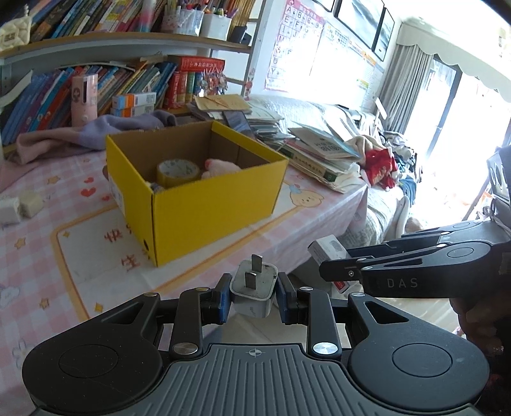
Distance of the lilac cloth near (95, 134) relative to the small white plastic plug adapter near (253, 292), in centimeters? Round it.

62 cm or so.

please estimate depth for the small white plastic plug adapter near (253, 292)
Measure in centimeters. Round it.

The camera is 13 cm from the small white plastic plug adapter near (253, 292).

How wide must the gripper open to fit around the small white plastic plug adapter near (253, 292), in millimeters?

roughly 24 mm

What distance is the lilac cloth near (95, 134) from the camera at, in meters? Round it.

I'd estimate 0.49 m.

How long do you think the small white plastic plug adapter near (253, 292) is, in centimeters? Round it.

Approximately 4 cm.

